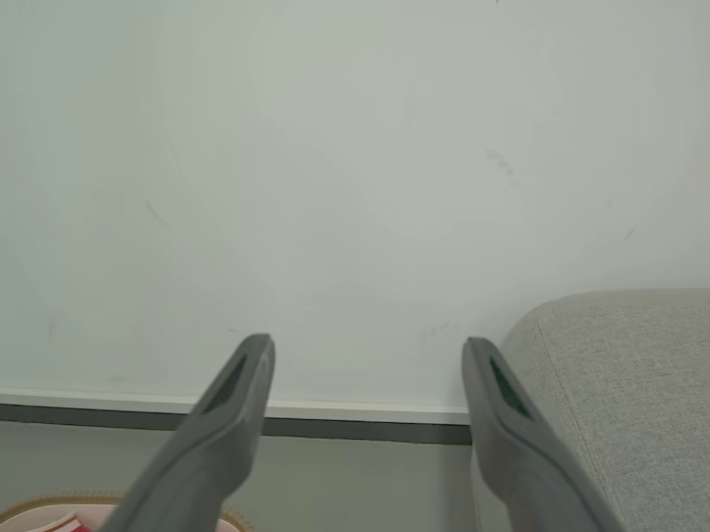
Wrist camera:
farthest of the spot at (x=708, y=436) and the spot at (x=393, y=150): The spot at (x=393, y=150)
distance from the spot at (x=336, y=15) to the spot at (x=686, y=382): 0.47m
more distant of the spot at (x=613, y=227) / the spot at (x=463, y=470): The spot at (x=463, y=470)
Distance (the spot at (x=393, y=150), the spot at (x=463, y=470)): 0.47m
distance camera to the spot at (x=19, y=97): 0.59m
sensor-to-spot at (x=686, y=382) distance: 0.31m
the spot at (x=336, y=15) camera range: 0.52m
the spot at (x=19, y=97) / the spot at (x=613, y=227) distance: 0.72m
